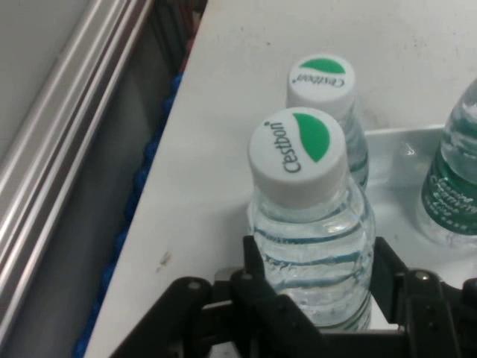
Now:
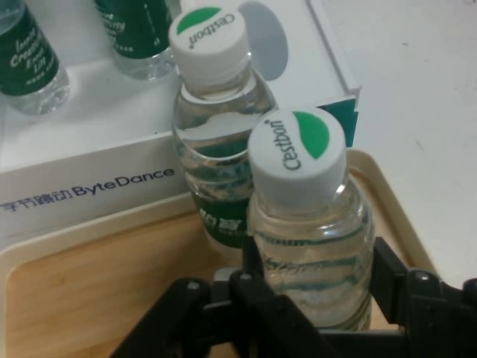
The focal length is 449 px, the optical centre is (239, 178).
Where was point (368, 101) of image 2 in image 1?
out of view
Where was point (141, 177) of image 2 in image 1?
out of view
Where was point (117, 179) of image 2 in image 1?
out of view
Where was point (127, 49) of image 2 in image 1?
[450, 226]
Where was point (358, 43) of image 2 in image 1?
out of view
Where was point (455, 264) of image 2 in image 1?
out of view
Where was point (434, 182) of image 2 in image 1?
out of view
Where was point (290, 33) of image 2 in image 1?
out of view
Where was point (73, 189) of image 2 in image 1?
out of view
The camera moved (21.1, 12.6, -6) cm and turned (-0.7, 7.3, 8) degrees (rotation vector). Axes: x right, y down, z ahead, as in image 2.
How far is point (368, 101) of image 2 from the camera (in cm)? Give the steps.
Match in image 1: out of view, so can't triangulate
Depth ≈ 40.7 cm
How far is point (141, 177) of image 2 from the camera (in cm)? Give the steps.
Match in image 1: out of view, so can't triangulate
Depth ≈ 34.2 cm
